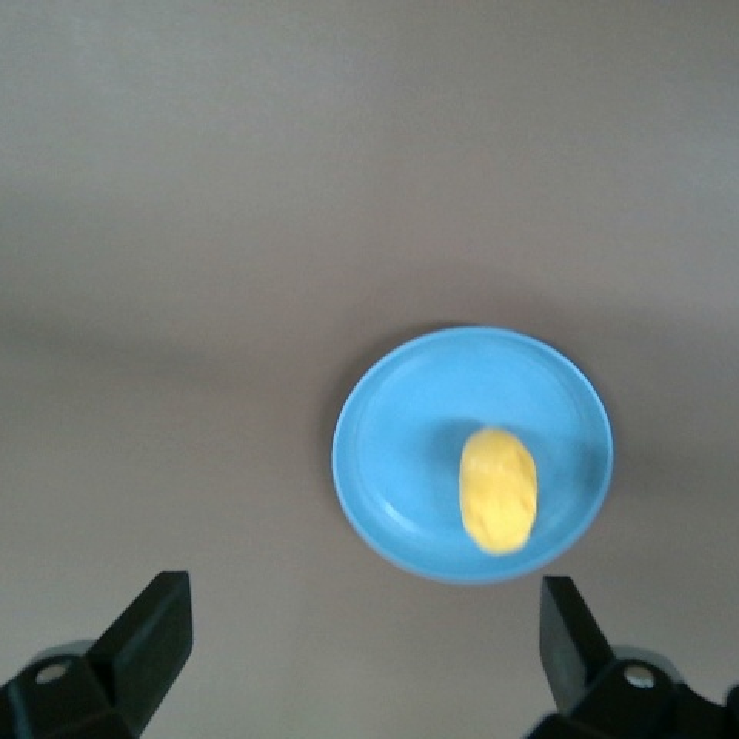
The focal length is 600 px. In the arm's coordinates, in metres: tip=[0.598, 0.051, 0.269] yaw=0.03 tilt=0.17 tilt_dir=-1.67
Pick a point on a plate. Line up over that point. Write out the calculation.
Plate: at (390, 448)
Where the gripper would land: (398, 355)
Offset right in the picture ≈ -0.007 m
Offset up in the picture ≈ -0.073 m
Picture right, in the arm's axes = (cos(yaw), sin(yaw)) = (cos(0.03), sin(0.03)) = (1.000, 0.030)
Picture up, in the arm's axes = (-sin(yaw), cos(yaw)) = (-0.030, 1.000)
Move = offset right × picture right + offset up × picture up = -0.007 × (1.000, 0.030) + (-0.073) × (-0.030, 1.000) = (-0.005, -0.073) m
Goal = tip + move = (0.598, 0.051) + (-0.005, -0.073) = (0.593, -0.022) m
Distance to move = √((-0.005)² + (-0.073)²) = 0.073 m
Lined up before the move (within 0.02 m)? 0.073 ≥ 0.02, so no
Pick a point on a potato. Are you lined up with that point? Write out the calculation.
Potato: at (498, 490)
Where the gripper would land: (398, 355)
Offset right in the picture ≈ 0.065 m
Offset up in the picture ≈ -0.081 m
Picture right, in the arm's axes = (cos(yaw), sin(yaw)) = (cos(0.03), sin(0.03)) = (1.000, 0.030)
Picture up, in the arm's axes = (-sin(yaw), cos(yaw)) = (-0.030, 1.000)
Move = offset right × picture right + offset up × picture up = 0.065 × (1.000, 0.030) + (-0.081) × (-0.030, 1.000) = (0.067, -0.079) m
Goal = tip + move = (0.598, 0.051) + (0.067, -0.079) = (0.665, -0.028) m
Distance to move = √(0.067² + (-0.079)²) = 0.104 m
Lined up (within 0.02 m)? 0.104 ≥ 0.02, so no
